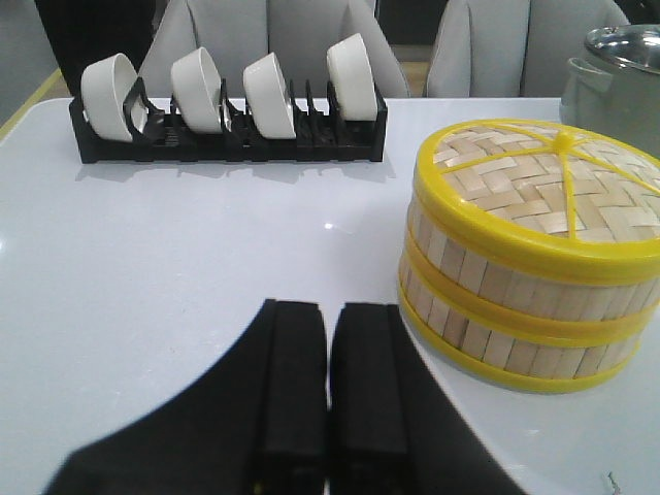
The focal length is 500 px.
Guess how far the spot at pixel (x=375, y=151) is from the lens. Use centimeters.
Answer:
about 70.3 cm
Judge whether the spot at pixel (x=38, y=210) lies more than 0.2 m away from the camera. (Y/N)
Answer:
Y
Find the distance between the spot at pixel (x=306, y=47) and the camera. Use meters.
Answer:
about 0.965 m
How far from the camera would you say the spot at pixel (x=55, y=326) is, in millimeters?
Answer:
about 441 mm
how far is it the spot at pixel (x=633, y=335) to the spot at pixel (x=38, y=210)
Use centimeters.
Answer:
about 60.4 cm
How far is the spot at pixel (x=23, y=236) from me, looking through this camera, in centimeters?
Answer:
about 53.9 cm
